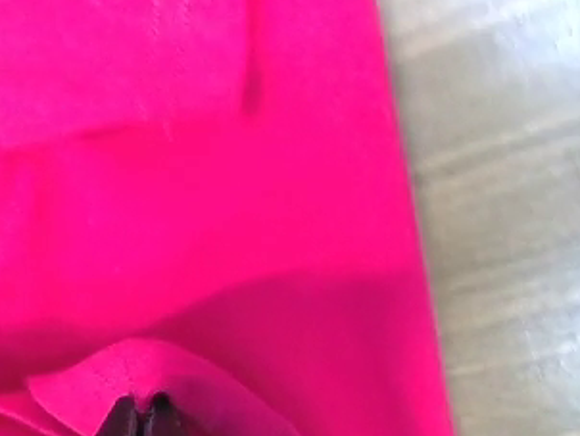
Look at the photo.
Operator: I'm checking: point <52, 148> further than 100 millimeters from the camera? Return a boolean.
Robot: True
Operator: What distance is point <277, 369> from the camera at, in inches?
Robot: 7.7 inches.
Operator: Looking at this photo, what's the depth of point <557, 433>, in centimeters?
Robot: 18.7 centimeters.
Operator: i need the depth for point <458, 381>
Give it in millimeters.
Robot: 189 millimeters.
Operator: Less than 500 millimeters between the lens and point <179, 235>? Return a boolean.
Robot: True
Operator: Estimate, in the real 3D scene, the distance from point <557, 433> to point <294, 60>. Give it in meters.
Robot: 0.109 meters.
